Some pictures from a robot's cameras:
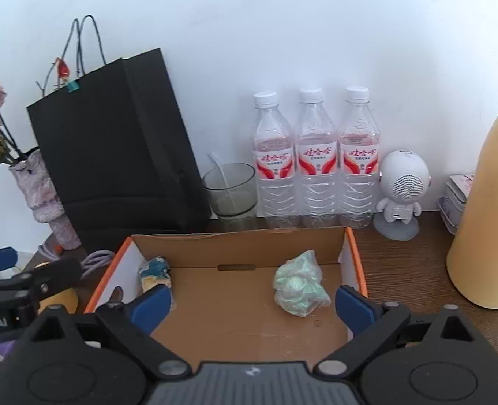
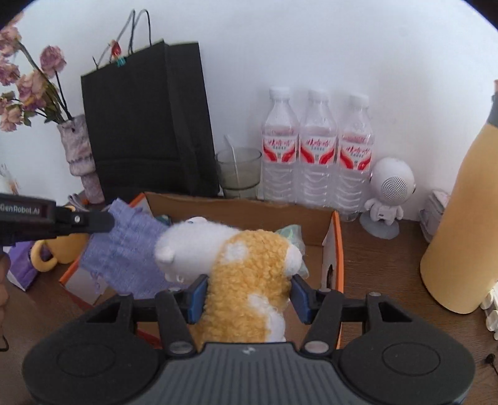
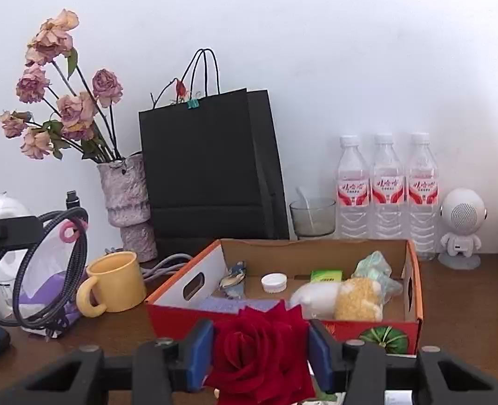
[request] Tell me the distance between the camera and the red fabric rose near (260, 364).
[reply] About 114 mm from the camera.
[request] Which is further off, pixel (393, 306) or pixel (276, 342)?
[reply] Pixel (393, 306) is further away.
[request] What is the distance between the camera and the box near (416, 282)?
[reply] Roughly 362 mm from the viewpoint.
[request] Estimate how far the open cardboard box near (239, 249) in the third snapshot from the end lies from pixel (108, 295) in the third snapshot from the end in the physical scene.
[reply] About 200 mm.
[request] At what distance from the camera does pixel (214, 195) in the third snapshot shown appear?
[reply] Pixel (214, 195) in the third snapshot shown sits about 630 mm away.
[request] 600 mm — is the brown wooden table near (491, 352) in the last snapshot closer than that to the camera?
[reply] yes
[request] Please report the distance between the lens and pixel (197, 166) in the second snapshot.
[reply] Around 402 mm.
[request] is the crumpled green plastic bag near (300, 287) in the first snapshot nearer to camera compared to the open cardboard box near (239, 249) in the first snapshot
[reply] yes
